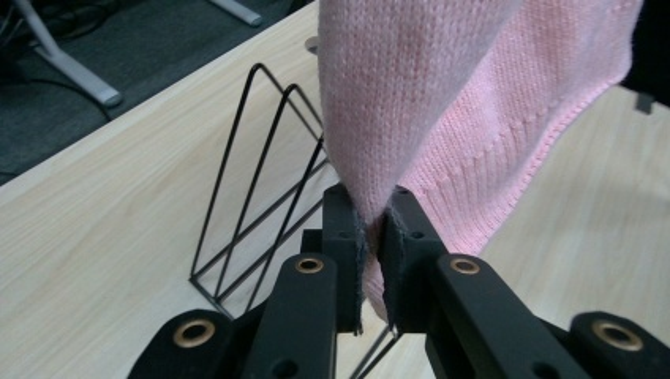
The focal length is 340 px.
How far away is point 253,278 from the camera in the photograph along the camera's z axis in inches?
12.30

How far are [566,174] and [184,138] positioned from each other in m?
0.462

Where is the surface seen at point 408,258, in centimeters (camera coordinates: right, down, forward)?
(1.7, 1.6, 7.9)

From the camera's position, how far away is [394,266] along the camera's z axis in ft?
0.277

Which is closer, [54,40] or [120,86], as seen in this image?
[120,86]

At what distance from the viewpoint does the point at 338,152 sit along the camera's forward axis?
3.59 inches

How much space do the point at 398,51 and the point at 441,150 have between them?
7.8 cm

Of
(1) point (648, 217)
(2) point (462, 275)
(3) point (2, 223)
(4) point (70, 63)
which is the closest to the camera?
(2) point (462, 275)

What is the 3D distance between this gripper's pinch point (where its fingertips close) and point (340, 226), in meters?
0.028

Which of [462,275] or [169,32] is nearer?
[462,275]

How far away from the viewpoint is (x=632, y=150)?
458 millimetres

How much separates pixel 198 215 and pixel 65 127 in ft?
4.257

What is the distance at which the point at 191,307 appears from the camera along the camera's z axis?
293 mm

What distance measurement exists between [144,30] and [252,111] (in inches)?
59.89

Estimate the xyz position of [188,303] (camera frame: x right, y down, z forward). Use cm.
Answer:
(-12.6, 9.8, 29.4)

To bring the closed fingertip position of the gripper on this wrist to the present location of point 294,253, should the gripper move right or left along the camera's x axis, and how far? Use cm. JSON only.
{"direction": "left", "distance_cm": 4.8}

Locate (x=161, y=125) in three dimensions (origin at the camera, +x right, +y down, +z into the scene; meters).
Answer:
(-0.201, -0.075, 0.397)

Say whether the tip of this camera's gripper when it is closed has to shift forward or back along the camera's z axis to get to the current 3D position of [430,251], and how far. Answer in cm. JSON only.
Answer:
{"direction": "back", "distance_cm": 3.4}

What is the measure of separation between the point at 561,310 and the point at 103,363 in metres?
0.403

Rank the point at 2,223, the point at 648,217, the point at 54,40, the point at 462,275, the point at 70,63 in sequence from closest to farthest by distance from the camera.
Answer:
the point at 462,275 < the point at 2,223 < the point at 648,217 < the point at 70,63 < the point at 54,40

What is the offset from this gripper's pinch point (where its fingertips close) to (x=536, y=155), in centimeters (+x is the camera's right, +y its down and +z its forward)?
(9.4, -2.5, 6.2)

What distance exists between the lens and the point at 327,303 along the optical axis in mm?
61

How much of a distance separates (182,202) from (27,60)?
5.375 ft

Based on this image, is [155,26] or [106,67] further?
[155,26]

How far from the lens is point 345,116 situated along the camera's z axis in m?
0.085

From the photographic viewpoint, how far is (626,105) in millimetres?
512

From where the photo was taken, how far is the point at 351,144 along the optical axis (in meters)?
0.088
